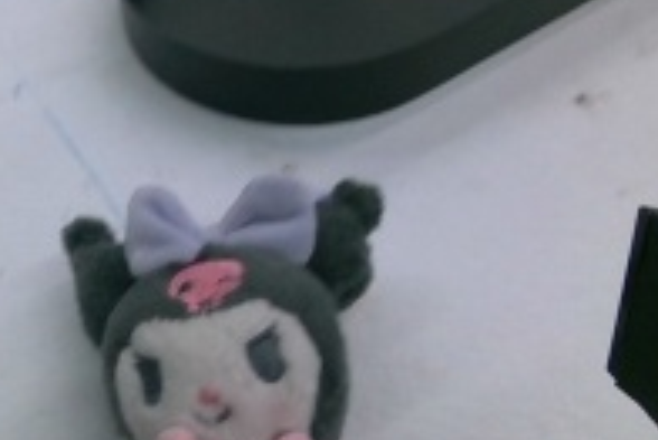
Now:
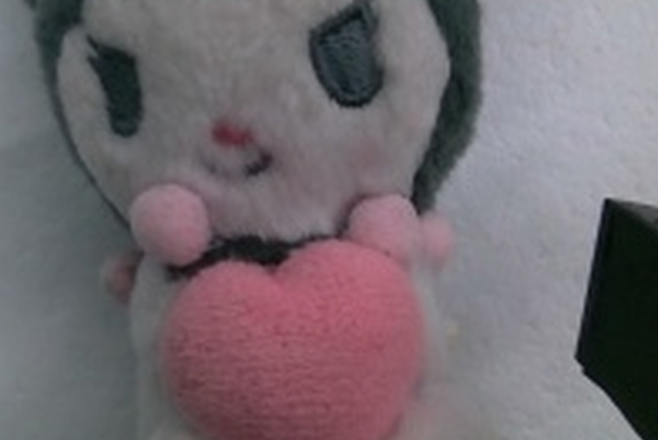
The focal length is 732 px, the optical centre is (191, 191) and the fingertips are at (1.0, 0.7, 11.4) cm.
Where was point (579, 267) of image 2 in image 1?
out of view
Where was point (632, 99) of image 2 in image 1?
[470, 400]
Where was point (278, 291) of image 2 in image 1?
out of view
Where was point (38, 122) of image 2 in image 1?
[91, 423]
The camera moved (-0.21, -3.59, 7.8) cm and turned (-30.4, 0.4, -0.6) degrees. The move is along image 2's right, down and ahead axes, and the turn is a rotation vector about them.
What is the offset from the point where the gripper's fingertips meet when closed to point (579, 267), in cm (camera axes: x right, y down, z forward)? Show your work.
Same point in image 1: out of view, so can't triangulate
Depth by eye ≈ 12.8 cm
Right of the camera = (x - centre x) · depth / focal length = (579 - 191) · 12.8 / 732 = 6.8 cm
Down from the camera = (y - centre y) · depth / focal length = (267 - 191) · 12.8 / 732 = 1.3 cm
From the fingertips = (right, down, depth) - fingertips = (6.8, 1.3, 12.8) - (1.0, 0.7, 11.4) = (5.8, 0.6, 1.4) cm
Between the fingers? no
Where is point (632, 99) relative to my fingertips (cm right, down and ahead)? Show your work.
Same point in image 1: (470, 400)
Lens distortion: small
With the camera's turn undone = (470, 400) rotated by (30.4, -0.4, 0.6) degrees = (462, 5)
Shift in x = 462 - 632 = -170 px
Pixels from centre = 462 - 191 = 271 px
Depth = (focal length · move right - pixels from centre · move ahead) / shift = (732 · (-0.21) - 271 · 7.8) / (-170) = (-153.72 - 2113.8) / (-170) = -2267.52 / (-170) = 13.3 cm
Right of the camera = (x - centre x) · depth / focal length = (632 - 191) · 13.3 / 732 = 8.0 cm
Down from the camera = (y - centre y) · depth / focal length = (99 - 191) · 13.3 / 732 = -1.7 cm
From the fingertips = (right, down, depth) - fingertips = (8.0, -1.7, 13.3) - (1.0, 0.7, 11.4) = (7.0, -2.4, 1.9) cm
Between the fingers? no
